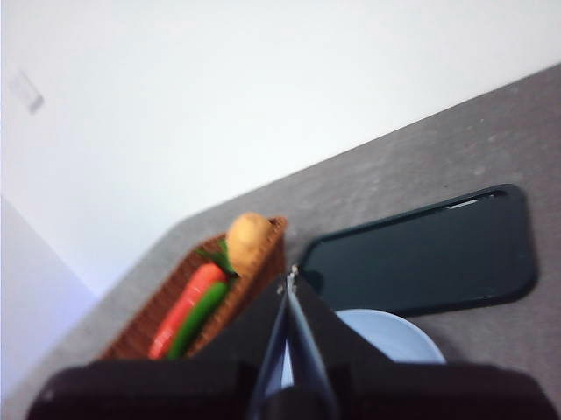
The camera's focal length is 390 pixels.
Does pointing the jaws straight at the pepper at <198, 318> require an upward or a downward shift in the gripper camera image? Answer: Down
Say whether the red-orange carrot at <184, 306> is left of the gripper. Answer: Yes
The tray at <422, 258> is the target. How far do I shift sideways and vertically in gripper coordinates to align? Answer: Right by 5 in / down by 4 in
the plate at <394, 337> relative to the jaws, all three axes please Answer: Right by 3 in / down by 5 in / forward by 6 in
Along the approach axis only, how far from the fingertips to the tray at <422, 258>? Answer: Roughly 9 in
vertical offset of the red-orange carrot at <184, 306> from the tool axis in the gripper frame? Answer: Down by 9 in
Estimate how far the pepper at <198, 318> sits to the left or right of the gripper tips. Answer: Left by 4 in
